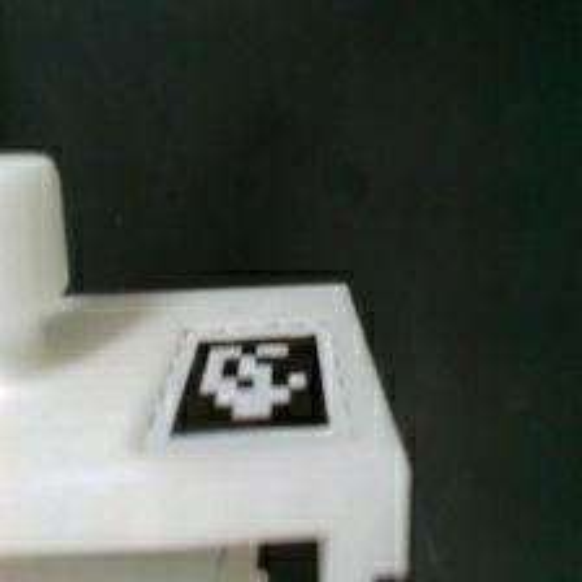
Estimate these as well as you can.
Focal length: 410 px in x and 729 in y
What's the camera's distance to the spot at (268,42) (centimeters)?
Looks like 12.3 centimeters.
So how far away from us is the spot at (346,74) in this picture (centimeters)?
Close to 12.5 centimeters.
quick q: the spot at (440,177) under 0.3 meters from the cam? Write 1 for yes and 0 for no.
1
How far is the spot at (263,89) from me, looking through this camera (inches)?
Roughly 4.9 inches from the viewpoint.
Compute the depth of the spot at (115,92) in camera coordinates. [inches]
It's roughly 4.9 inches from the lens.
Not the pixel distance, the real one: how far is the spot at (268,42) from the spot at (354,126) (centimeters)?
3.0 centimeters or so.
